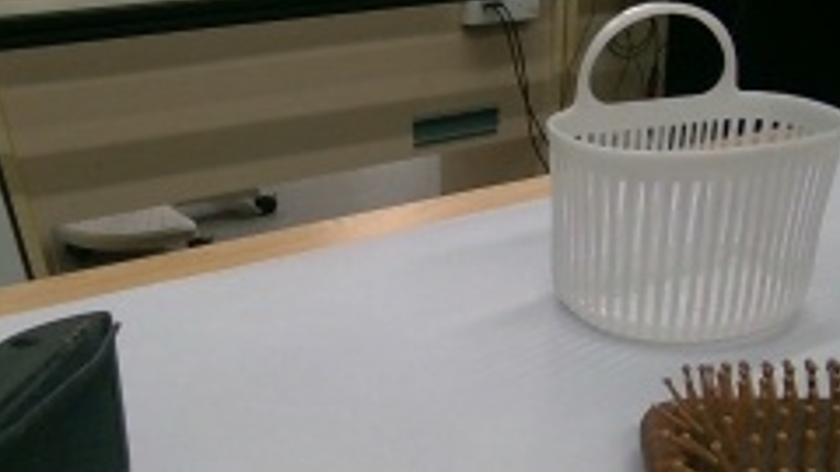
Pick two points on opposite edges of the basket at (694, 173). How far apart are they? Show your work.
True span ≈ 12.3 cm
Edges: (549, 144), (821, 212)
Span in the image = sqrt((821 - 549)^2 + (212 - 144)^2) = 280 px
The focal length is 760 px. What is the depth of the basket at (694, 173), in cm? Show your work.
Depth = focal length * true span / span in the image = 760 * 12.3 / 280 = 33.4 cm
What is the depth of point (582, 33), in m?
1.670
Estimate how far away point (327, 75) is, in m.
1.497
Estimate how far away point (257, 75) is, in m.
1.442
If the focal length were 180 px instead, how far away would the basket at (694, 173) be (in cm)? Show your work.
Depth = focal length * true span / span in the image = 180 * 12.3 / 280 = 7.9 cm
